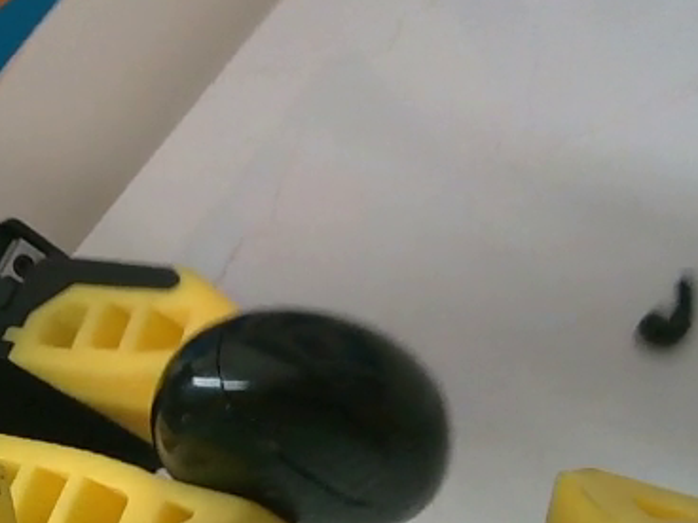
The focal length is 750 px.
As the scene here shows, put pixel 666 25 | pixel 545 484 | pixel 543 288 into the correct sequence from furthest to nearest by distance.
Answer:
1. pixel 666 25
2. pixel 543 288
3. pixel 545 484

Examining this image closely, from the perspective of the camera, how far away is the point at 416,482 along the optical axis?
0.11 m

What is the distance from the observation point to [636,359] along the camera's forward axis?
0.30 meters

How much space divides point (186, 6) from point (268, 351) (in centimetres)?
63.7

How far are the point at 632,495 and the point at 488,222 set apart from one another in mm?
295

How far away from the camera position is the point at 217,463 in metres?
0.11

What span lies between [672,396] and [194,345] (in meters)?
0.22

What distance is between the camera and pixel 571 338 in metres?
0.32

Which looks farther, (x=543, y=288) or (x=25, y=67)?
(x=25, y=67)

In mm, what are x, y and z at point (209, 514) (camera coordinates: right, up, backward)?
(-22, -39, -115)

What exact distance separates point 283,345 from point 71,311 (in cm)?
6.5

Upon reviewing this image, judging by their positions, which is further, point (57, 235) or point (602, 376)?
point (57, 235)

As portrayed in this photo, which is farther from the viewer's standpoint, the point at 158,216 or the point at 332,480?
the point at 158,216

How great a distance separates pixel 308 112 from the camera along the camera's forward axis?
52.3 centimetres

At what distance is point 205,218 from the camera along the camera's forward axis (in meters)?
0.53

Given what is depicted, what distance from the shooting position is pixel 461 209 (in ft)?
1.28

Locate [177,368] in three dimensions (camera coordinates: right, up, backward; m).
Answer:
(-0.026, -0.016, -0.110)

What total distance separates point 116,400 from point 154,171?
1.645 ft

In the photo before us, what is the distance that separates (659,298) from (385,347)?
0.741 feet

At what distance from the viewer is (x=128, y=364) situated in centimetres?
13.6

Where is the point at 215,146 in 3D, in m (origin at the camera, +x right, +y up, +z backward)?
(-0.105, 0.090, -0.576)

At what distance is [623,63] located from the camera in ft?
1.25

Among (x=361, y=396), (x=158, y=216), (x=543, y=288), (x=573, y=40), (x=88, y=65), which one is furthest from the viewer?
(x=88, y=65)
